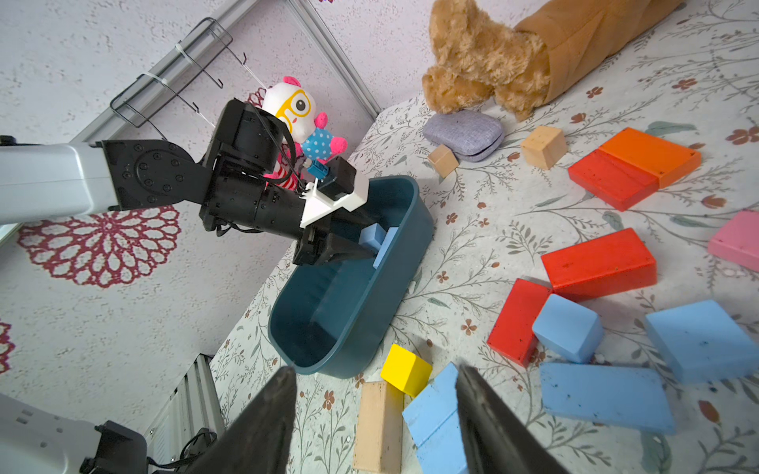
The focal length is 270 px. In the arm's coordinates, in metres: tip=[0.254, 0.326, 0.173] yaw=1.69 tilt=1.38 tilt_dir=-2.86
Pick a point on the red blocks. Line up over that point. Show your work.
Red blocks: at (600, 263)
Spot straight below the gripper: (527, 466)
Gap right in the image: about 0.099 m
Gap up in the image: about 0.092 m
Image right, in the arm's axes = (cos(yaw), sin(yaw)) = (cos(1.69), sin(1.69)) = (-0.119, 0.993)
Image up, in the arm's axes = (-sin(yaw), cos(yaw)) = (-0.993, -0.119)
Move = gap right * image right + gap up * image up = 0.099 * (-0.119, 0.993) + 0.092 * (-0.993, -0.119) = (-0.103, 0.087) m
Target = tip + move = (0.254, 0.326) + (-0.103, 0.087) = (0.151, 0.413) m
Length of the move = sqrt((-0.103)^2 + 0.087^2) = 0.135 m
Lined up before the move (within 0.02 m)? 0.135 >= 0.02, so no
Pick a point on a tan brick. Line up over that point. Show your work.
Tan brick: at (377, 427)
Spot straight below the gripper: (527, 466)
Gap right in the image: about -0.098 m
Gap up in the image: about 0.029 m
Image right, in the arm's axes = (cos(yaw), sin(yaw)) = (cos(1.69), sin(1.69)) = (-0.119, 0.993)
Image up, in the arm's axes = (-sin(yaw), cos(yaw)) = (-0.993, -0.119)
Move = gap right * image right + gap up * image up = -0.098 * (-0.119, 0.993) + 0.029 * (-0.993, -0.119) = (-0.017, -0.101) m
Target = tip + move = (0.254, 0.326) + (-0.017, -0.101) = (0.237, 0.225) m
Length of the move = sqrt((-0.017)^2 + (-0.101)^2) = 0.102 m
Lined up before the move (within 0.02 m)? 0.102 >= 0.02, so no
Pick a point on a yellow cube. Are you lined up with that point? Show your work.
Yellow cube: at (406, 369)
Spot straight below the gripper: (527, 466)
Gap right in the image: about -0.066 m
Gap up in the image: about 0.063 m
Image right, in the arm's axes = (cos(yaw), sin(yaw)) = (cos(1.69), sin(1.69)) = (-0.119, 0.993)
Image up, in the arm's axes = (-sin(yaw), cos(yaw)) = (-0.993, -0.119)
Move = gap right * image right + gap up * image up = -0.066 * (-0.119, 0.993) + 0.063 * (-0.993, -0.119) = (-0.055, -0.073) m
Target = tip + move = (0.254, 0.326) + (-0.055, -0.073) = (0.199, 0.253) m
Length of the move = sqrt((-0.055)^2 + (-0.073)^2) = 0.091 m
Lined up (within 0.02 m)? 0.091 >= 0.02, so no
